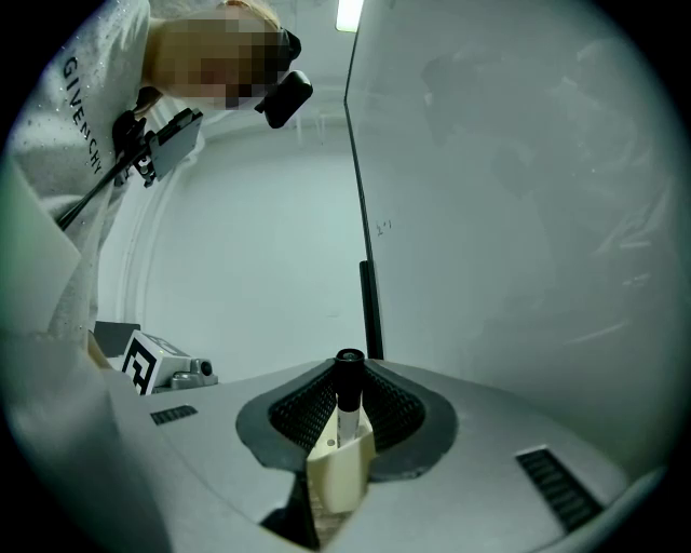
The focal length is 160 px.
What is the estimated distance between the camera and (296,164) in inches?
58.07

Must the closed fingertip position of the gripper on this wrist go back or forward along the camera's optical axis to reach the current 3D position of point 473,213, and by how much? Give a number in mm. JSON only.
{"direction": "back", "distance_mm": 27}

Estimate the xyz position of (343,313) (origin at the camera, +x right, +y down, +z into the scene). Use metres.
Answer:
(-0.014, 0.276, 1.208)

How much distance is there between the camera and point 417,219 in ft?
0.44

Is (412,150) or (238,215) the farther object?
(238,215)

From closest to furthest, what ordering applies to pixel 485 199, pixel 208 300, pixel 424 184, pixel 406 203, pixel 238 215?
pixel 485 199
pixel 424 184
pixel 406 203
pixel 208 300
pixel 238 215

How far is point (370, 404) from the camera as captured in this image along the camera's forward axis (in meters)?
0.09

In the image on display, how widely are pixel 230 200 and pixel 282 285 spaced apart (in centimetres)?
100.2

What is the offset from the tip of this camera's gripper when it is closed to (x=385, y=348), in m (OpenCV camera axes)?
(0.063, 0.046, 0.107)

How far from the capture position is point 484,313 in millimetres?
76

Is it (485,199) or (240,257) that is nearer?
(485,199)

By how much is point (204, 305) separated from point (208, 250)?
463 mm

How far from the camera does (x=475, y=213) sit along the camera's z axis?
0.255ft

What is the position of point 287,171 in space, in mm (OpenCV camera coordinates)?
(-589, -1078, 1439)

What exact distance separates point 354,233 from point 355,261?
252 millimetres

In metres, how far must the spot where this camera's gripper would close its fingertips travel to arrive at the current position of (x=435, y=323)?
0.08

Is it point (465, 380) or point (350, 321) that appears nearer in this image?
point (465, 380)

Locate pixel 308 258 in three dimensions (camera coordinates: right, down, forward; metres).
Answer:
(-0.294, -0.145, 1.256)

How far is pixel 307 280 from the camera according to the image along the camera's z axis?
121.9 centimetres

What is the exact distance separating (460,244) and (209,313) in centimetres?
151.7

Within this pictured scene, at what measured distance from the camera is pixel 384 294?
0.700 ft

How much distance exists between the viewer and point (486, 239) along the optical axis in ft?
0.24

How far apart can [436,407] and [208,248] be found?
1.65 meters

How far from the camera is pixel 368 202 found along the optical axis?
0.26 metres

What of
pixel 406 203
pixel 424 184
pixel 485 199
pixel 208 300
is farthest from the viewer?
pixel 208 300

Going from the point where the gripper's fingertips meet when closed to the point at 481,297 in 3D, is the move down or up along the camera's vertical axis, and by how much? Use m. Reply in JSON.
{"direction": "up", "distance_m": 0.041}

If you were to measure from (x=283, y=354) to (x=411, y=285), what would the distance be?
3.959 feet
